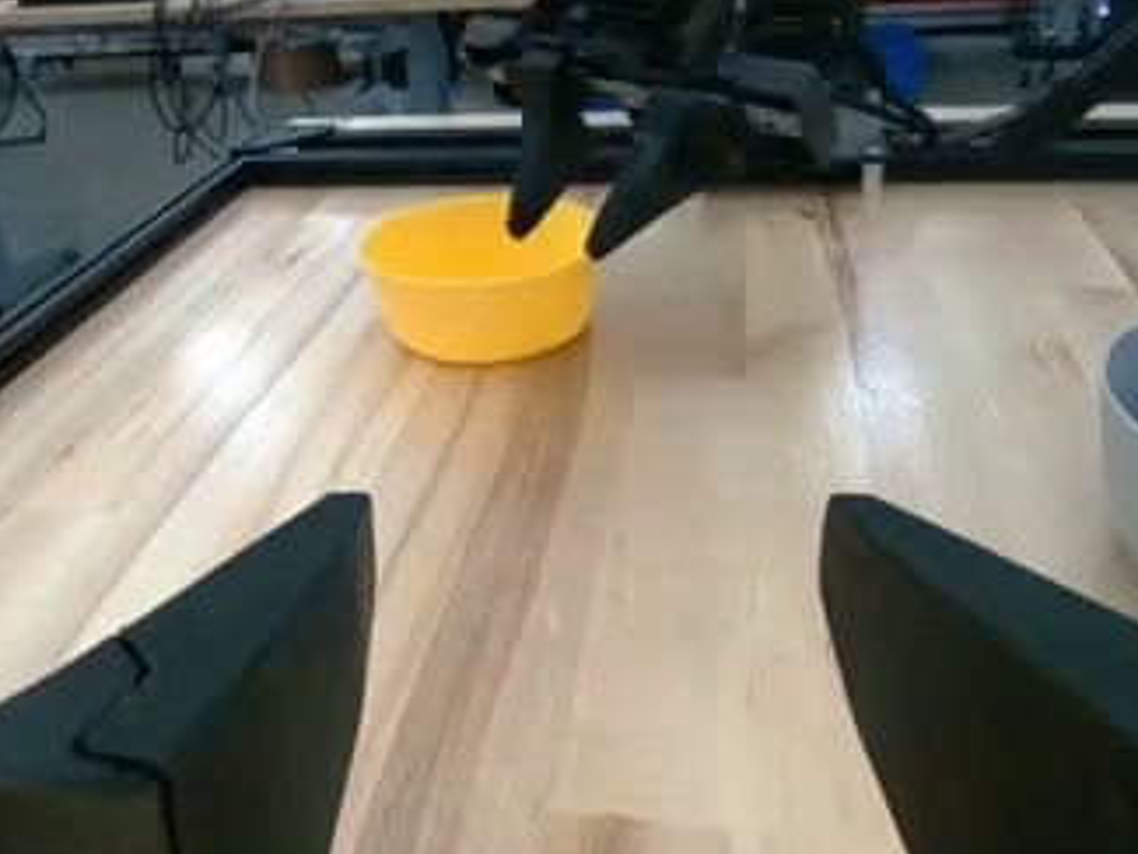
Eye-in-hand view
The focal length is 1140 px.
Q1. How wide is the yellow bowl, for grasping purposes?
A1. 4.1 inches

